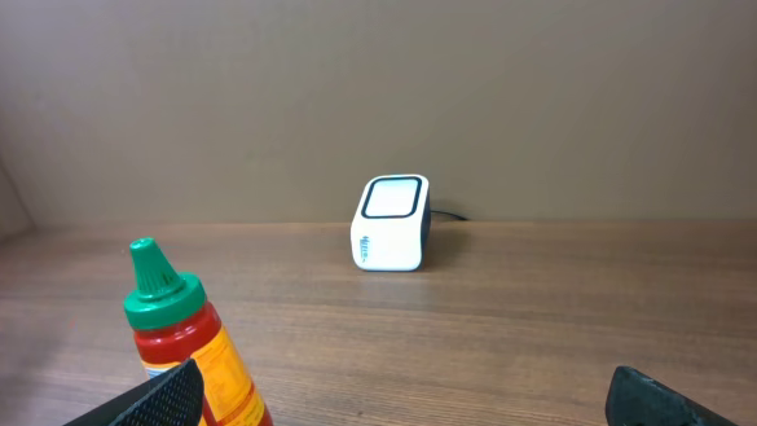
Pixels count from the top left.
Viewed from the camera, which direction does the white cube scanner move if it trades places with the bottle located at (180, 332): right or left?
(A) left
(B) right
A
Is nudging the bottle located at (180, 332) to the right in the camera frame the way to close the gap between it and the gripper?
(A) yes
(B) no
A
